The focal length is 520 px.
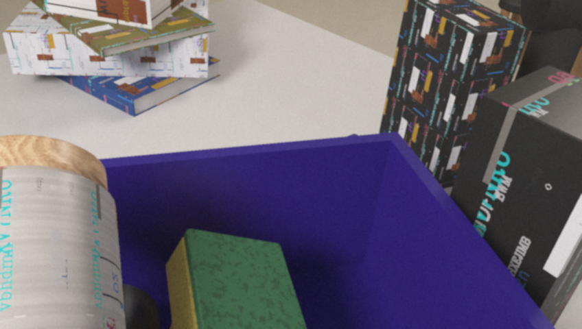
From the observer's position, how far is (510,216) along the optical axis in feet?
0.98

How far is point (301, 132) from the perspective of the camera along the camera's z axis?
1.888ft

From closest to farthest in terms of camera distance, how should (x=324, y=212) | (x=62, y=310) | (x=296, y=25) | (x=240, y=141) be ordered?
(x=62, y=310) < (x=324, y=212) < (x=240, y=141) < (x=296, y=25)

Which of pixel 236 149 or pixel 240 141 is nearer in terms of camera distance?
pixel 236 149

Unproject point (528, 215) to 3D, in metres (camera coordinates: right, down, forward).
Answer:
(0.131, 0.028, 0.289)

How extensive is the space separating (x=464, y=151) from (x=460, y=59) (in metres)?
0.15

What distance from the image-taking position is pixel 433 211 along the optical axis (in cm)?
30.7

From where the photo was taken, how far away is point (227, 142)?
0.55 m

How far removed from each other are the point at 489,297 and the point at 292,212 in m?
0.15

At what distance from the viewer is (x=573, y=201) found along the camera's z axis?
0.27 metres

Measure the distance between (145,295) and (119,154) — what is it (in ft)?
0.78

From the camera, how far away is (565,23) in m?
0.48

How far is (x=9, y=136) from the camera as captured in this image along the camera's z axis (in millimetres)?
213

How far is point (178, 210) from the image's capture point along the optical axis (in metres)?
0.34

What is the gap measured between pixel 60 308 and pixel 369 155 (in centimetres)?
22.4

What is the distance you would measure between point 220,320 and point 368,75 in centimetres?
51.0

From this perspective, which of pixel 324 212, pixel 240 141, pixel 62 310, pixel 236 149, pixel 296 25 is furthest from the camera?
pixel 296 25

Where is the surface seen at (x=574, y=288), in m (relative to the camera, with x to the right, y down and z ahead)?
(0.192, 0.084, 0.355)

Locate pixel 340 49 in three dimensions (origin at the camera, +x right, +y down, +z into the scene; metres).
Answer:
(0.072, -0.169, 0.768)

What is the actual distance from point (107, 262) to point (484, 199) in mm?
212

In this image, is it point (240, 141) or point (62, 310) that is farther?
point (240, 141)

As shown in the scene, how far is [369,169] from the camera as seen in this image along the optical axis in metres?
0.36

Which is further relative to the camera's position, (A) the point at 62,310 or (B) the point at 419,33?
(B) the point at 419,33
